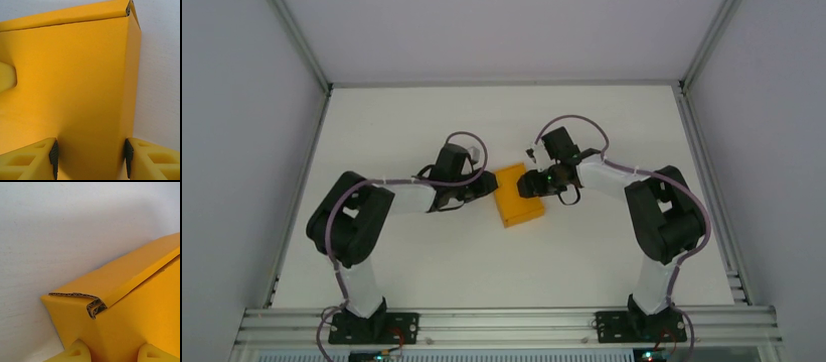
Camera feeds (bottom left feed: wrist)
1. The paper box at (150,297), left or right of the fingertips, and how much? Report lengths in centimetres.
Roughly 1.8 centimetres right for the paper box at (150,297).
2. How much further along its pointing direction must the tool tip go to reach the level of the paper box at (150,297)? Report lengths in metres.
0.012 metres or so.
